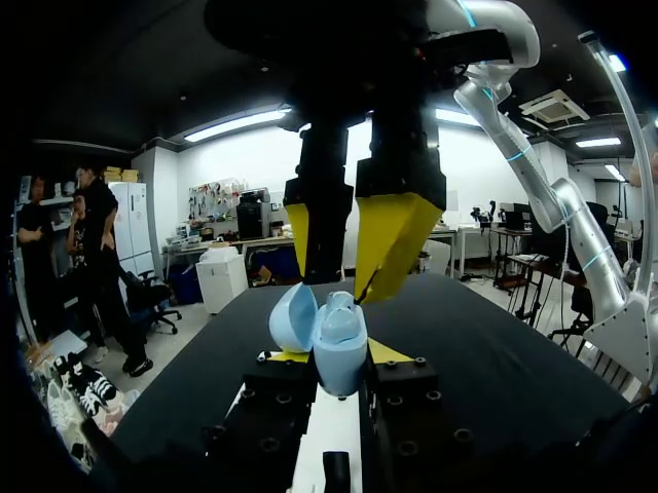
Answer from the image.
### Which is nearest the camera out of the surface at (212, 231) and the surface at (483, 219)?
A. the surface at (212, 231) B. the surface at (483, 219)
B

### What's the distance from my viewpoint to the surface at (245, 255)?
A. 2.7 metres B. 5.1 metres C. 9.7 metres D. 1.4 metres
A

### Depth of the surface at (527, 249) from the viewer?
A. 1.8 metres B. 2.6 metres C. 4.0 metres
B

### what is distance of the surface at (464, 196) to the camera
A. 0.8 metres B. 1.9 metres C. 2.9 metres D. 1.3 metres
C

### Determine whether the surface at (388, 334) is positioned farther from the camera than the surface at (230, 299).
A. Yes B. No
B

